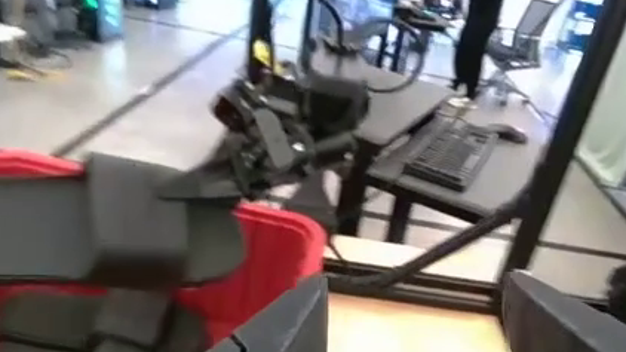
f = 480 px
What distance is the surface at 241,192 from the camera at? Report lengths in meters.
0.47 m
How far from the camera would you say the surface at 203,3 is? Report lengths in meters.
6.13 m
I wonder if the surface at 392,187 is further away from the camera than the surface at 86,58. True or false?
False
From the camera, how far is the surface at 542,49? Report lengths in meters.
5.19 m
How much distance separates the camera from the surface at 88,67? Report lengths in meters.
4.18 m
